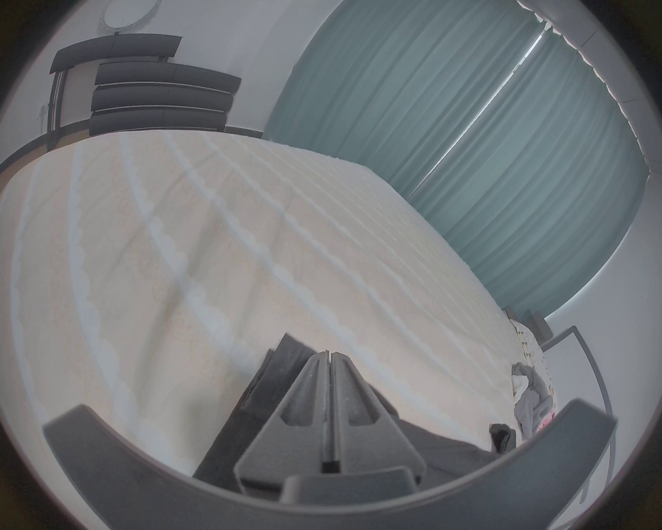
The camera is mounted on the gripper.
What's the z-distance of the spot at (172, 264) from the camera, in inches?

Looks like 4.3in.

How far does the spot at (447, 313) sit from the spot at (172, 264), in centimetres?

My estimate is 42.0cm.

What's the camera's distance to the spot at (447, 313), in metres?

It's 0.312m away.

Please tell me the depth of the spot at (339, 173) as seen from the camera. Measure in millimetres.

Its depth is about 547mm.

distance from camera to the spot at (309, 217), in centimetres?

25.7cm from the camera.

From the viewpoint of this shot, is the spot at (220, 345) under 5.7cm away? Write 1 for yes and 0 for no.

0

